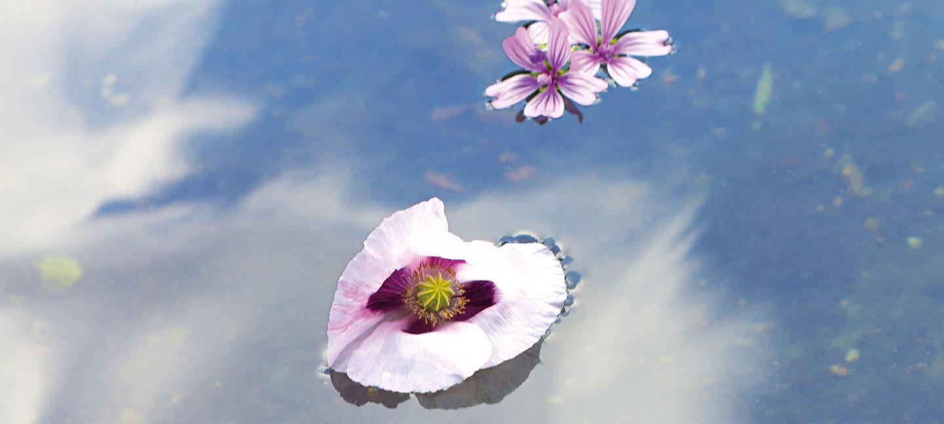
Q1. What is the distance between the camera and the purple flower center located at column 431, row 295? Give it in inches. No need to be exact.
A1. 18

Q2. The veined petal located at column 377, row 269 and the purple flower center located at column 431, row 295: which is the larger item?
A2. veined petal

